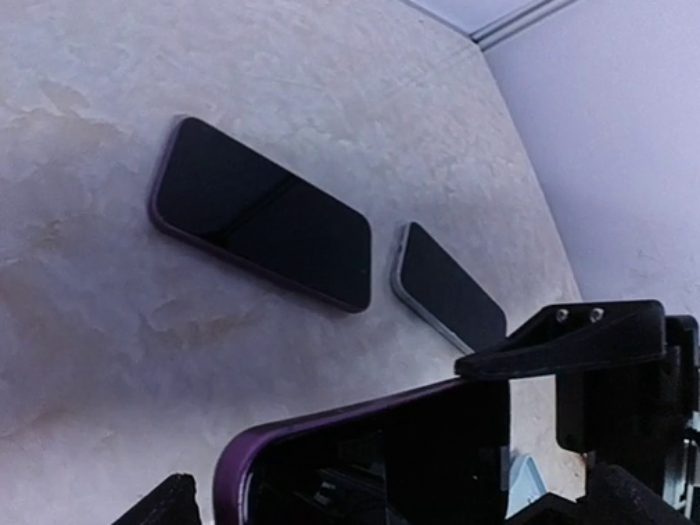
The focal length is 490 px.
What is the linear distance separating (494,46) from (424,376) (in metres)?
0.673

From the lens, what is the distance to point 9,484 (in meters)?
0.137

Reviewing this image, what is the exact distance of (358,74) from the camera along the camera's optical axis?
40.8cm

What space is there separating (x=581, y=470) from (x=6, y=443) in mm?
560

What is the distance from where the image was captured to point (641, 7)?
0.618m

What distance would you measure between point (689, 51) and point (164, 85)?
0.747 meters

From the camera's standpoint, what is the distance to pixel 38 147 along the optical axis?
186 millimetres

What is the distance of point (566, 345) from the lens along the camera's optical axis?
0.155 meters

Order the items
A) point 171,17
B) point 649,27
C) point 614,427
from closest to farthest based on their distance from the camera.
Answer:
point 614,427 < point 171,17 < point 649,27

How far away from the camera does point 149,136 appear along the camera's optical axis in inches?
9.22

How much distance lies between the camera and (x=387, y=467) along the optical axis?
0.113 meters

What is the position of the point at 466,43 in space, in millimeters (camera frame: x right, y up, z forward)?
(174, 335, 683)

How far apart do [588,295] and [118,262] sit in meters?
0.745

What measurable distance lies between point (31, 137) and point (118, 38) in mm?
86

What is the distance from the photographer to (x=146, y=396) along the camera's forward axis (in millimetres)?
192

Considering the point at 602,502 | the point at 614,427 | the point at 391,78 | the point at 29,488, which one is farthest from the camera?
the point at 391,78

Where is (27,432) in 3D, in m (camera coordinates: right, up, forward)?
(-0.123, -0.063, 0.150)

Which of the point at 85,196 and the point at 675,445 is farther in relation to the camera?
the point at 85,196

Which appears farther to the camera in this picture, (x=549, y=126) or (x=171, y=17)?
(x=549, y=126)

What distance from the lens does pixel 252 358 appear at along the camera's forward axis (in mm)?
240

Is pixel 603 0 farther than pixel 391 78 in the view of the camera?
Yes

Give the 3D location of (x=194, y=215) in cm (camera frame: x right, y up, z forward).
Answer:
(-7.7, 2.3, 23.3)

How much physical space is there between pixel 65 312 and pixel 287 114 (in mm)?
201
